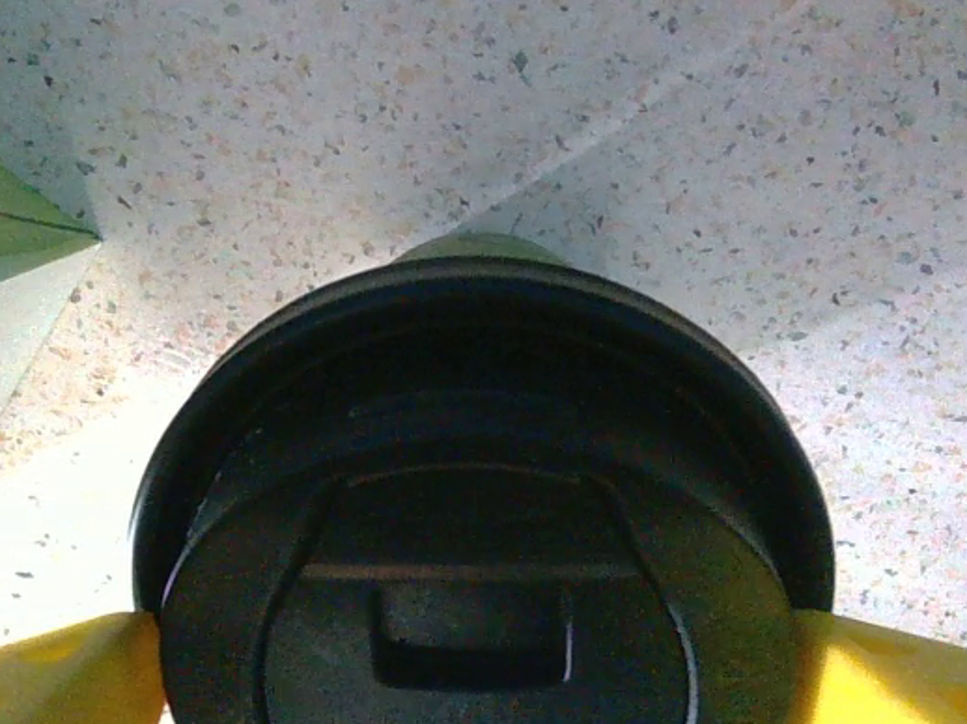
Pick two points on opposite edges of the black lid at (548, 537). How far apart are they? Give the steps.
Real span ~ 8.7 cm
Opposite edges: (137, 537), (829, 537)
Span in pixels = 829 - 137 = 692 px
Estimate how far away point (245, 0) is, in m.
0.167
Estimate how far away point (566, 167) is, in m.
0.177
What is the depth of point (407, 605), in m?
0.079
